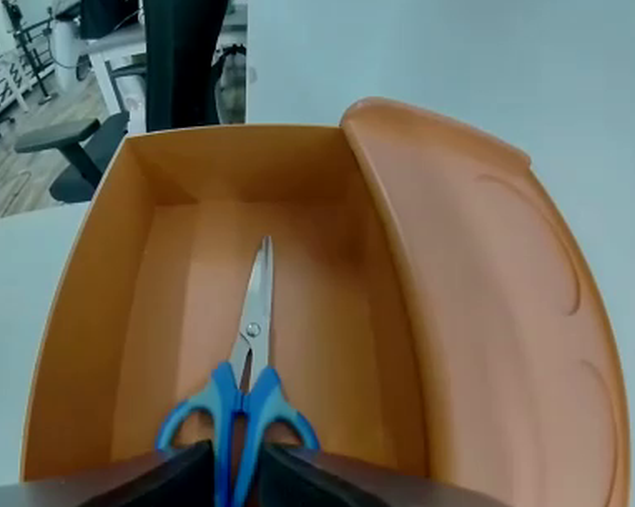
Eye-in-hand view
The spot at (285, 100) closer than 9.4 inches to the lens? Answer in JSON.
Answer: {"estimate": false}
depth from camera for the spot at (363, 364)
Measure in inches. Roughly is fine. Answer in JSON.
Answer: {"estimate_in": 5}
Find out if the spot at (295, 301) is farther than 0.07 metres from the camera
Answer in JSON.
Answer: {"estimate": true}
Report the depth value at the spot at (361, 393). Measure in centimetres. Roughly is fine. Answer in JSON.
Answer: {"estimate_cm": 13}
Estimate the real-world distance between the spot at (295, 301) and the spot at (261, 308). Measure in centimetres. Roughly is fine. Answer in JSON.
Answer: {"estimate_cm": 2}
